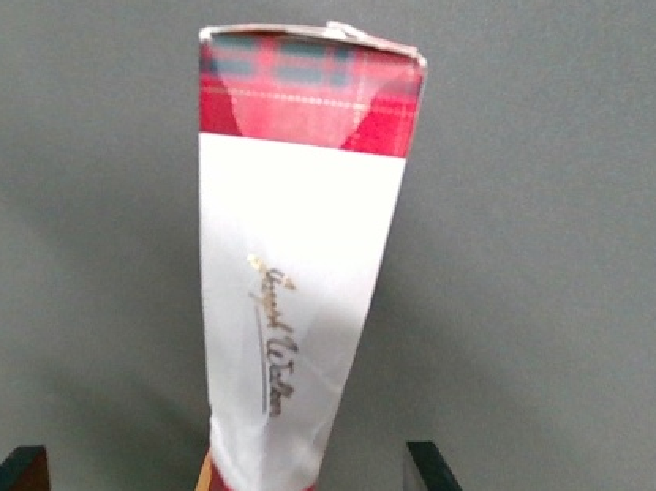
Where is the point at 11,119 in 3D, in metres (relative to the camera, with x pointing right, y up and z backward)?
(-0.118, 0.047, -0.219)

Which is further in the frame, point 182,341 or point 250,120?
point 182,341

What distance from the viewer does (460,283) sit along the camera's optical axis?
22.9 cm

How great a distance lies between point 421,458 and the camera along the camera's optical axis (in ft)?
0.459

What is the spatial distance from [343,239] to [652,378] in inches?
6.76

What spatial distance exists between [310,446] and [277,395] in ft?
0.049

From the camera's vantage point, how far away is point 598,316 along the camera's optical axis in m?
0.230

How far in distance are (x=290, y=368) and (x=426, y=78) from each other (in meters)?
0.124

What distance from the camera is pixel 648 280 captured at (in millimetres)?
226

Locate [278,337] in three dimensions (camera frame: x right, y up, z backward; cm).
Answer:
(-1.0, -1.8, -12.3)

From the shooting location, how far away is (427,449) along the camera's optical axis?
0.475ft

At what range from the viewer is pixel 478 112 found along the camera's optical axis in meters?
0.212

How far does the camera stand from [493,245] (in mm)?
224

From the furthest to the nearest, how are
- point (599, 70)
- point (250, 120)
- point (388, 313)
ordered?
point (388, 313) → point (599, 70) → point (250, 120)

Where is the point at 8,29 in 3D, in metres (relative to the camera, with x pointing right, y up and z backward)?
(-0.115, 0.078, -0.210)

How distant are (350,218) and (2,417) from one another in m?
0.216

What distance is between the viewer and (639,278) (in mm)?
226

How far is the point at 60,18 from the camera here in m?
0.209

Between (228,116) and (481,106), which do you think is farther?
(481,106)

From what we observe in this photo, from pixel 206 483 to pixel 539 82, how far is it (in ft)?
0.544

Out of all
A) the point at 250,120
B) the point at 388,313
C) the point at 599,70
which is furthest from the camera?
the point at 388,313

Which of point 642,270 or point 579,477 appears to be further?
point 579,477

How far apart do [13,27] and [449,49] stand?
153 millimetres
